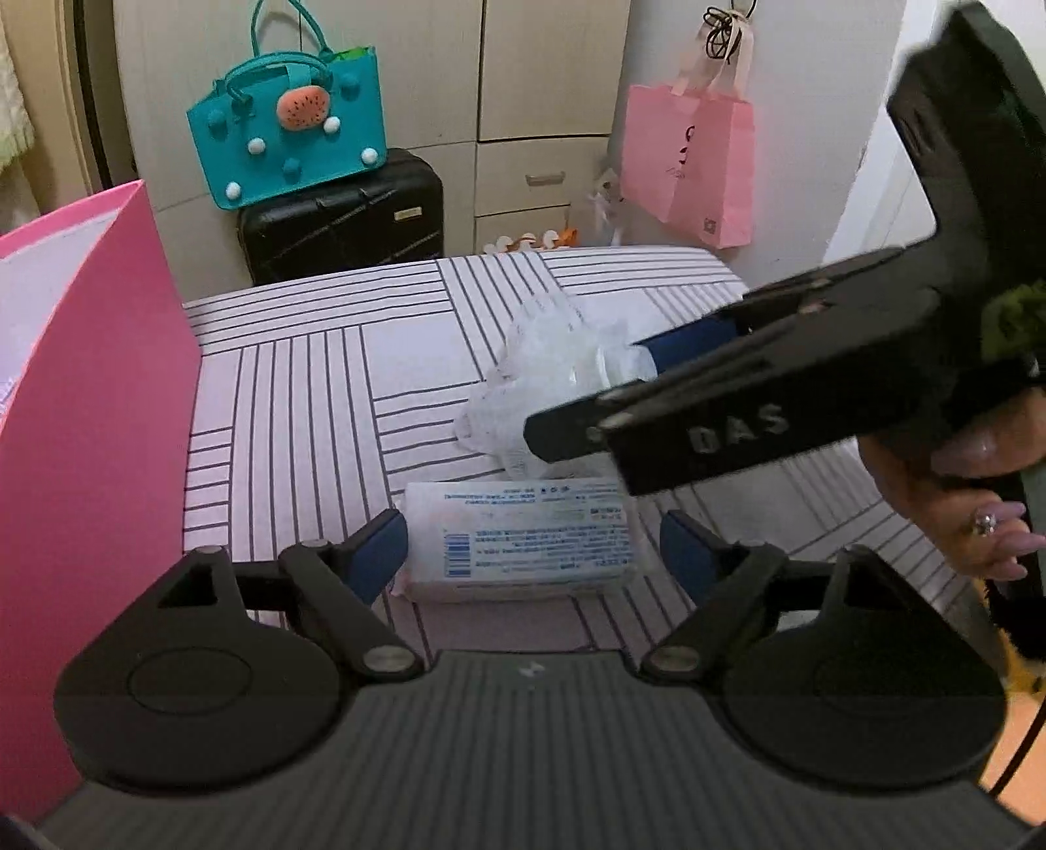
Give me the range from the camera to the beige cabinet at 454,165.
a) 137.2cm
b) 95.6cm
b
